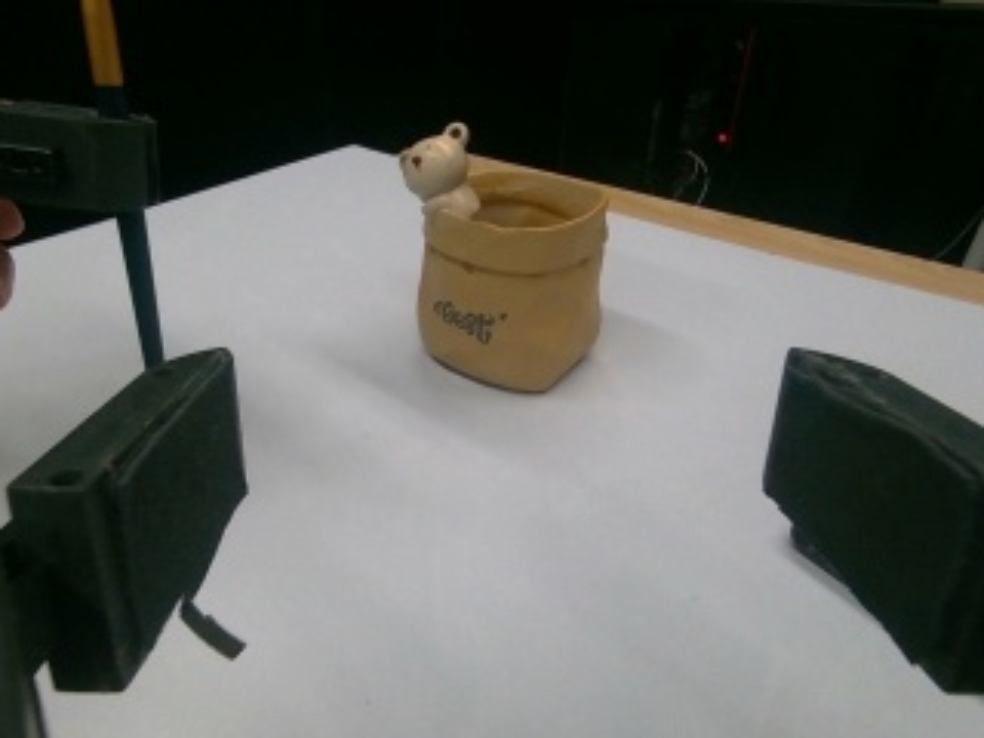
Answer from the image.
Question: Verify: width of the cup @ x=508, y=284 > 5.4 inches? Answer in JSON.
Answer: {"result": false}

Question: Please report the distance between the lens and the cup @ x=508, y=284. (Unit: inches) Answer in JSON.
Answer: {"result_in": 10.5}

